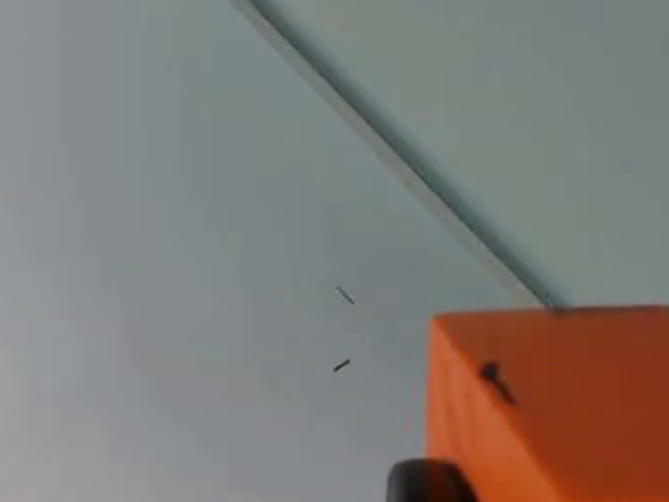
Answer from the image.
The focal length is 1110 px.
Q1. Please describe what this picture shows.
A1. The picture shows a bright orange, box-like object with a dark mark on it at the lower right, in front of a pale grey surface that bears two small dark marks and is crossed by a diagonal edge.

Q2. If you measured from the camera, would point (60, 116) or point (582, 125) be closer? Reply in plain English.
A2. Point (60, 116) is closest.

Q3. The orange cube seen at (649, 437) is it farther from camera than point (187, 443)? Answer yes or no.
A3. no

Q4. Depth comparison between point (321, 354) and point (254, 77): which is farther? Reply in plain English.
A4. I think point (254, 77).

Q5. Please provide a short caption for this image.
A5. An orange block-like object close to the camera against a pale grey surface.

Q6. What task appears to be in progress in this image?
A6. Possibly handling an orange block, though this is unclear.

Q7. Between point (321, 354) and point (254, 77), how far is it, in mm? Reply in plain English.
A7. 183 millimetres

